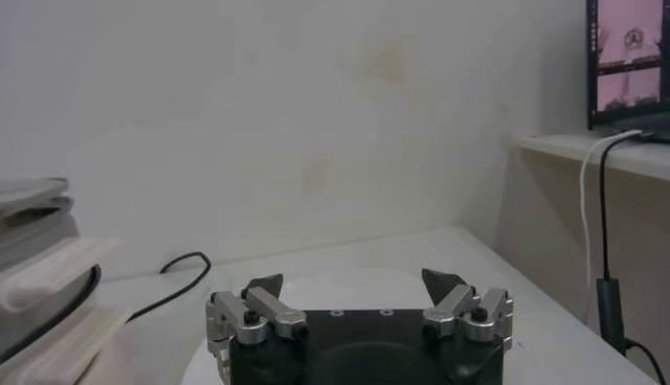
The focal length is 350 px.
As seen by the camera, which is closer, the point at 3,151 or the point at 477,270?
the point at 477,270

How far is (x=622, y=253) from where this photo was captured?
653 mm

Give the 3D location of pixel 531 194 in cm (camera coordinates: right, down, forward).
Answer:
(38.2, -1.0, 67.6)

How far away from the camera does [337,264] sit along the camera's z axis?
0.599m

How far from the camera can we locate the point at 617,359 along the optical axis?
12.84 inches

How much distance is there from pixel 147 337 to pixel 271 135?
0.363m

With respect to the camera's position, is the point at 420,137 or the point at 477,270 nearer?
the point at 477,270

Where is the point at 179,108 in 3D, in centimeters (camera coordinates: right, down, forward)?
(-26.8, -15.4, 58.2)

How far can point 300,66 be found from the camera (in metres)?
0.577

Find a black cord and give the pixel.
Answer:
[180,293]

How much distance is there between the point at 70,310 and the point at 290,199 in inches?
16.01

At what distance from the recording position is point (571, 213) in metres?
0.694

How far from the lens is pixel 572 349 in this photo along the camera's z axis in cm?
34.5

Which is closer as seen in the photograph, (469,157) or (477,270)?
(477,270)

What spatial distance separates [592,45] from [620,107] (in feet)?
0.361

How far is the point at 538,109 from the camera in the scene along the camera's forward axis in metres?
0.628

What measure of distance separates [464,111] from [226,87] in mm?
418

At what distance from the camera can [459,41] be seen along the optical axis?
1.916ft
